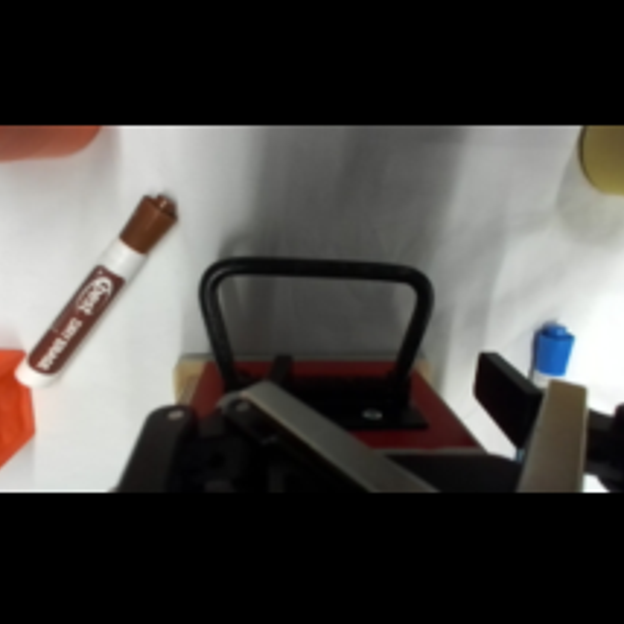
Input: Tell me which of the small blue cap at pixel (552, 348) and the spot at (53, 208) is more distant from the lens. Answer in a sentence.
Output: The small blue cap at pixel (552, 348) is the more distant one.
Input: Straight-line distance, the spot at (295, 269) to the small blue cap at pixel (552, 348)? (in mm) Tell me briefly.
Output: Roughly 177 mm in a straight line.
Input: depth of the brown marker at pixel (100, 304)
(in mm) Tell me briefly.
Output: Maybe 186 mm.
